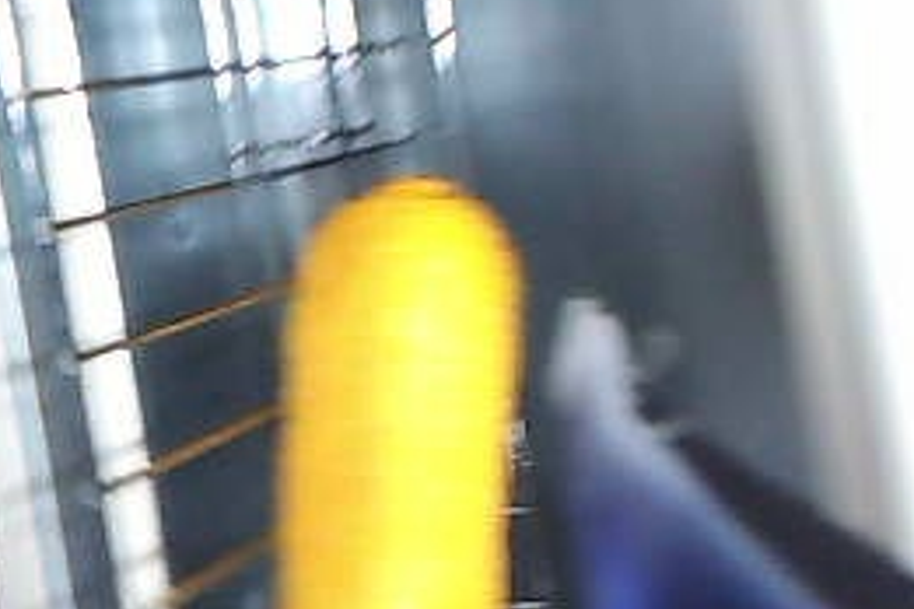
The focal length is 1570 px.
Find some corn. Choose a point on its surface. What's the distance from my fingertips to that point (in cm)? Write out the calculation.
Where the fingertips would meet: pixel (229, 411), depth: about 13.4 cm
Corn: pixel (397, 537), depth: about 29.4 cm
Ahead = object depth - fingertip depth = 29.4 - 13.4 = 16.0 cm
Right of the fingertips: about 3.1 cm
Down from the fingertips: about 5.4 cm
Total distance = sqrt(ahead^2 + right^2 + down^2) = sqrt(16.0^2 + 3.1^2 + 5.4^2) = 17.2 cm
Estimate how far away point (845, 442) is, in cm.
26.0
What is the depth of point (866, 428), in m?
0.255
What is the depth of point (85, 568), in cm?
33.2
